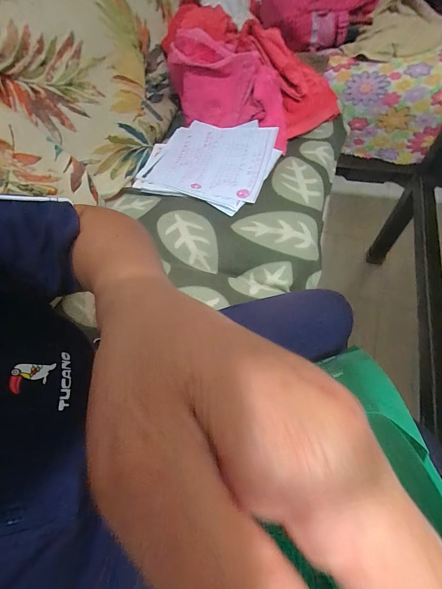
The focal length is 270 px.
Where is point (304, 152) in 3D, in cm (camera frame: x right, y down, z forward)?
(21.5, -36.9, 69.5)

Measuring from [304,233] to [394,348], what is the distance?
779 millimetres

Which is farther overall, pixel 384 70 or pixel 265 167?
pixel 384 70

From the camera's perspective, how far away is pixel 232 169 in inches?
26.87

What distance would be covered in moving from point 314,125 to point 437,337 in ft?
1.961

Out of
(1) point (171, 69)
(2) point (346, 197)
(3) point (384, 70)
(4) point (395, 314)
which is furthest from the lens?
(2) point (346, 197)

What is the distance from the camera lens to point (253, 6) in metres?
1.009

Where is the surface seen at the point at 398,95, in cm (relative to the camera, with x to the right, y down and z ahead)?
(54.4, -61.2, 83.0)

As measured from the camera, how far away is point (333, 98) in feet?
2.367

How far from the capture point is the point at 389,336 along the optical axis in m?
1.082

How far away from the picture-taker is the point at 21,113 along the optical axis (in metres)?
0.554

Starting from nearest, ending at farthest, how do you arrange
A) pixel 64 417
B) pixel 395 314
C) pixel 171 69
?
pixel 64 417 < pixel 171 69 < pixel 395 314

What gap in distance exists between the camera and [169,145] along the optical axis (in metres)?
0.760

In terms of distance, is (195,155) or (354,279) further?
(354,279)

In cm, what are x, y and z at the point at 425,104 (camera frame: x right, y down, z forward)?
(62.9, -58.4, 83.1)

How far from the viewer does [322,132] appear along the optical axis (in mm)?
739

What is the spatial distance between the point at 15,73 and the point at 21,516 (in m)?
0.773

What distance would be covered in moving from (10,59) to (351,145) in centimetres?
101.7

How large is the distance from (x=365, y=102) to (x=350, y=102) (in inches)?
1.67

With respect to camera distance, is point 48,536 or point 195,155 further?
point 195,155

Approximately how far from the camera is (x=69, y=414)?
189 mm

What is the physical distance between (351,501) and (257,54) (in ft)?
2.863

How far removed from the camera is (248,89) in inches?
25.84
